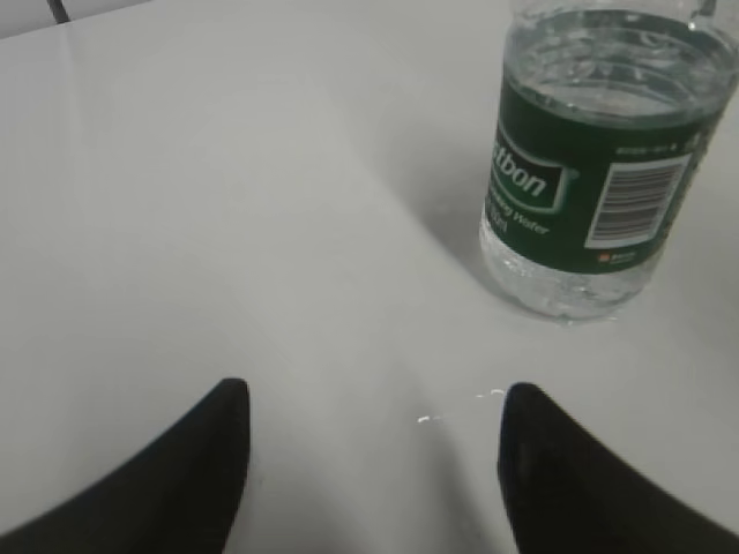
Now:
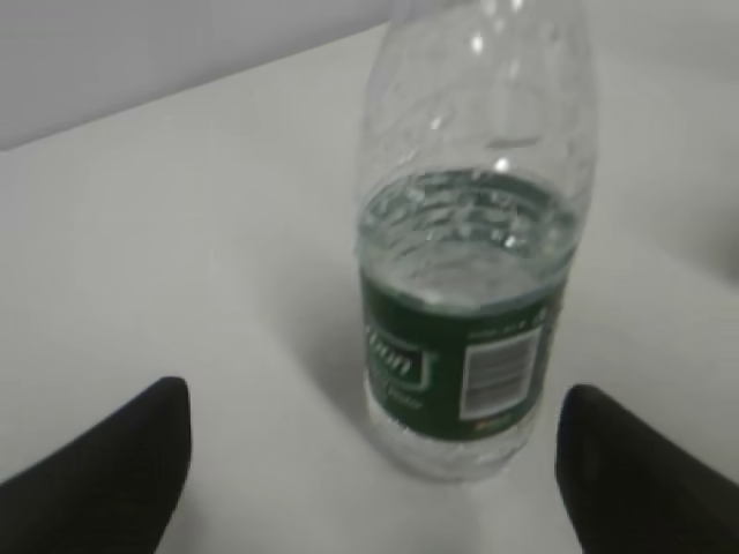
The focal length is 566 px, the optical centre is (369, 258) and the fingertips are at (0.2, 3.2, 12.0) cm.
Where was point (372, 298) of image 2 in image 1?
[511, 116]
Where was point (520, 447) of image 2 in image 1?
[634, 293]
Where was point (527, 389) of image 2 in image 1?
[657, 228]
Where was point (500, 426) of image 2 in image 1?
[622, 263]
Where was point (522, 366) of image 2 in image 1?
[661, 197]
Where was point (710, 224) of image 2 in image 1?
out of view
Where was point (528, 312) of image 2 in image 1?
[681, 133]
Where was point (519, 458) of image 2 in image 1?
[630, 306]
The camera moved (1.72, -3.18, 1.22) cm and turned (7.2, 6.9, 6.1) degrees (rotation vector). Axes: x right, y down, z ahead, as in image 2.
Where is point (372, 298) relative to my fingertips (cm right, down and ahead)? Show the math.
Match in image 1: (511, 116)
Lens distortion: small
With the camera's turn undone = (511, 116) rotated by (-7.2, -6.9, -6.1) degrees = (427, 182)
Shift in y = 182 - 298 = -116 px
Pixels from centre = 182 - 258 = -76 px
Depth = (focal length * move down - pixels from centre * move ahead) / shift = (566 * (-3.18) - (-76) * 1.22) / (-116) = (-1799.88 - (-92.72)) / (-116) = -1707.16 / (-116) = 14.7 cm
Right of the camera = (x - centre x) * depth / focal length = (372 - 369) * 14.7 / 566 = 0.1 cm
Down from the camera = (y - centre y) * depth / focal length = (298 - 258) * 14.7 / 566 = 1.0 cm
From the fingertips = (right, down, depth) - fingertips = (0.1, 1.0, 14.7) - (0.2, 3.2, 12.0) = (-0.1, -2.2, 2.7) cm
Would the fingertips close on that exact spot? no
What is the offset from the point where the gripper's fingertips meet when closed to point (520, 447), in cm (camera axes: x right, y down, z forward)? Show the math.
Match in image 1: (634, 293)
Lens distortion: small
With the camera's turn undone = (634, 293) rotated by (-7.2, -6.9, -6.1) degrees = (563, 338)
Shift in y = 338 - 447 = -109 px
Pixels from centre = 338 - 258 = 80 px
Depth = (focal length * move down - pixels from centre * move ahead) / shift = (566 * (-3.18) - 80 * 1.22) / (-109) = (-1799.88 - 97.6) / (-109) = -1897.48 / (-109) = 17.4 cm
Right of the camera = (x - centre x) * depth / focal length = (520 - 369) * 17.4 / 566 = 4.6 cm
Down from the camera = (y - centre y) * depth / focal length = (447 - 258) * 17.4 / 566 = 5.8 cm
From the fingertips = (right, down, depth) - fingertips = (4.6, 5.8, 17.4) - (0.2, 3.2, 12.0) = (4.4, 2.6, 5.4) cm
Would the fingertips close on that exact spot? no
